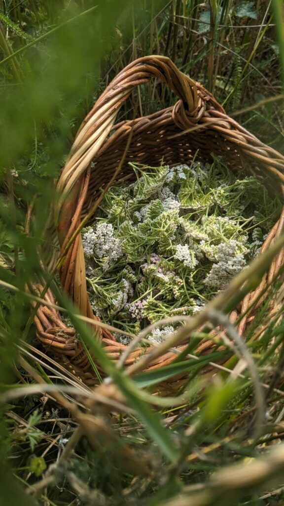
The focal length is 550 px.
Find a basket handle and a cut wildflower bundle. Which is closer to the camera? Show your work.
Basket handle: at (112, 107), depth: about 59.9 cm
Cut wildflower bundle: at (172, 242), depth: about 72.0 cm
Compare the depths: 59.9 < 72.0
Closer: basket handle
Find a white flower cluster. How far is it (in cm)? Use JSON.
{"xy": [225, 265], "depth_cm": 65.1}
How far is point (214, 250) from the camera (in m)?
0.671
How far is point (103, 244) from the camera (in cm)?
71.8
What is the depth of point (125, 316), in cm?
68.7
